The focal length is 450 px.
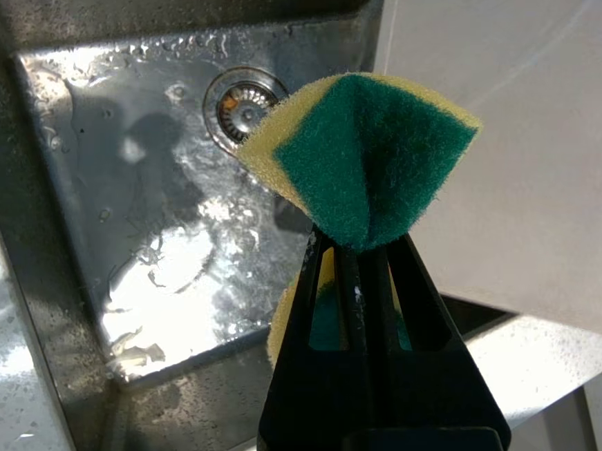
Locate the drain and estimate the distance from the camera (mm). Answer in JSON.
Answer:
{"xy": [240, 107], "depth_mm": 570}

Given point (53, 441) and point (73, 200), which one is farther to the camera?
point (73, 200)

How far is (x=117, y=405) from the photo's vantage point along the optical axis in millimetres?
466

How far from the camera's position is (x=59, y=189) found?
487 millimetres

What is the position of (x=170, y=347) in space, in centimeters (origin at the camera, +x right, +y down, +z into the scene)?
(-14.9, 14.0, 51.9)

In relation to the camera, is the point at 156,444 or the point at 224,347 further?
the point at 224,347

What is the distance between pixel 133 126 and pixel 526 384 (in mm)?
512

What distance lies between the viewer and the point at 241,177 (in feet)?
1.85

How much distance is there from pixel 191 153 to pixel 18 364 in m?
0.31

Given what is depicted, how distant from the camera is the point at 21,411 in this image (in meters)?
0.29

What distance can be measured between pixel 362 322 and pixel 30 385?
29.0 cm

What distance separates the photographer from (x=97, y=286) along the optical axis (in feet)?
1.62

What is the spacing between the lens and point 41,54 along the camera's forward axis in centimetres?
49.5

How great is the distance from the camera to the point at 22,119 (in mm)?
473

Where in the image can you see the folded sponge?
[364, 156]

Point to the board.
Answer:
(599,148)

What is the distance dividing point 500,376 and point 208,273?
33.8cm

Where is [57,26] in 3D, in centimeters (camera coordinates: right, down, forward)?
(-24.9, -20.3, 47.0)

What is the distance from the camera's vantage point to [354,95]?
0.11 meters
